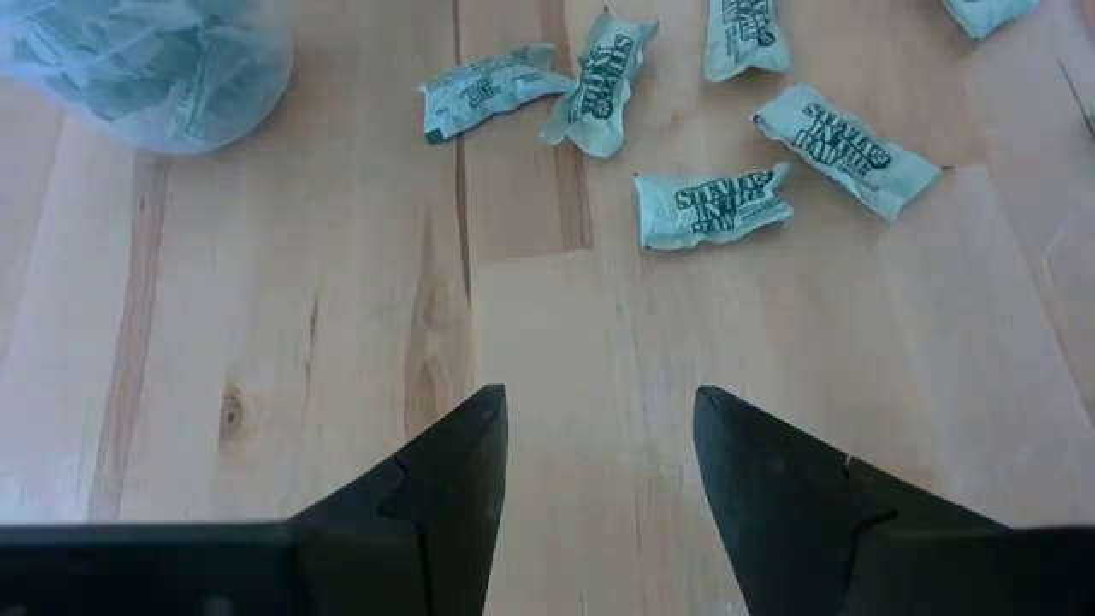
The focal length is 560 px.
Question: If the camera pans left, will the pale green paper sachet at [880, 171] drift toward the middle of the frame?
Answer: no

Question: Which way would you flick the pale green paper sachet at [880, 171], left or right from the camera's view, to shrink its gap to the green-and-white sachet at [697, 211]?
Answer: left

